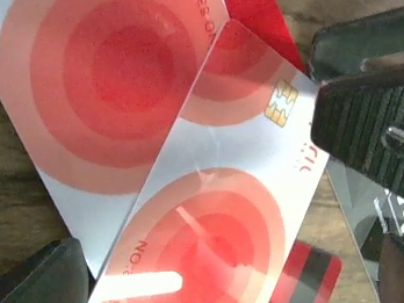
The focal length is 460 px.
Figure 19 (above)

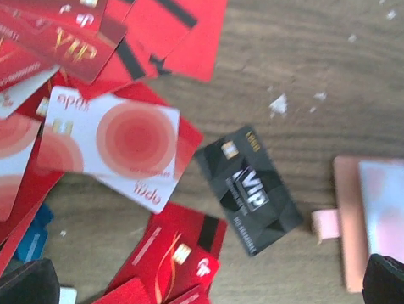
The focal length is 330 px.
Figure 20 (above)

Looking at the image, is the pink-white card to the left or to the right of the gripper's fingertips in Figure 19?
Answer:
left
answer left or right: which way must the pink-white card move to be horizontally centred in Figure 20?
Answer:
right
